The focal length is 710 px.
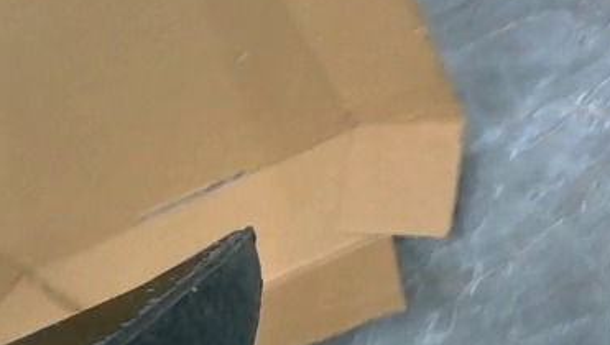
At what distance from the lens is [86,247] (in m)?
0.377

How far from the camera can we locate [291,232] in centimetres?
34.7

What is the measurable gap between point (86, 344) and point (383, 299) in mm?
207

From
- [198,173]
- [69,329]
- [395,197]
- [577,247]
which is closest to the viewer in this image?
[69,329]

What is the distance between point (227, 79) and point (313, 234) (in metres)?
0.081

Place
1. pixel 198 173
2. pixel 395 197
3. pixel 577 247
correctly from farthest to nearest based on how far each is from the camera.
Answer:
pixel 198 173 > pixel 395 197 > pixel 577 247

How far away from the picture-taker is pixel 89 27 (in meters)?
0.293

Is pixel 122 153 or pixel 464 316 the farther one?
pixel 122 153

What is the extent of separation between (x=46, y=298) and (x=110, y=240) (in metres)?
0.040

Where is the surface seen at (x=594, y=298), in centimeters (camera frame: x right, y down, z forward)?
(12.4, 5.5, 28.9)

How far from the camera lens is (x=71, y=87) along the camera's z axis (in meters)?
0.312

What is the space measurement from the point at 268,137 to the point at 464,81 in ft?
0.342

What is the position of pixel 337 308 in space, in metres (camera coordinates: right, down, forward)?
(0.015, 0.056, 0.298)

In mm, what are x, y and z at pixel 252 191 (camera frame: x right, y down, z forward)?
(-24, 9, 365)

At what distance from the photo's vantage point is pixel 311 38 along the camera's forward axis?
30.5cm

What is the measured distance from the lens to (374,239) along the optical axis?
1.049 feet

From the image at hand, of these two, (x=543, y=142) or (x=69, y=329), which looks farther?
(x=543, y=142)

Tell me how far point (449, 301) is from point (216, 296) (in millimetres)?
206

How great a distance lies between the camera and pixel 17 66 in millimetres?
300

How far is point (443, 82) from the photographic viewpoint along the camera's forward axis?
0.311 m

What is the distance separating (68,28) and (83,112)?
0.042 metres

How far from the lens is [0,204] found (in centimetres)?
34.8
